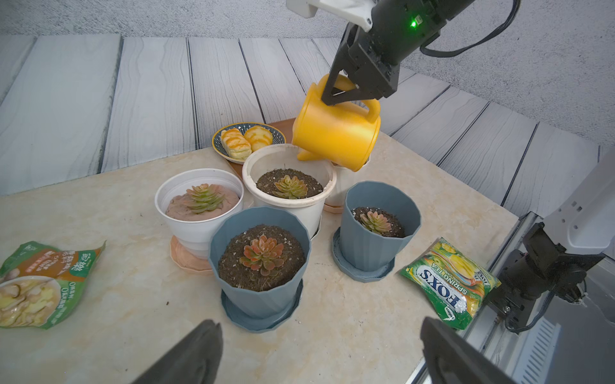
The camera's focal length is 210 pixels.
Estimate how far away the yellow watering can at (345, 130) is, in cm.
30.9
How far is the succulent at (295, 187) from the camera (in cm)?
38.2
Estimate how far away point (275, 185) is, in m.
0.39
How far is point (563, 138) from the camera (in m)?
0.57
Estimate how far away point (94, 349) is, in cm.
29.2
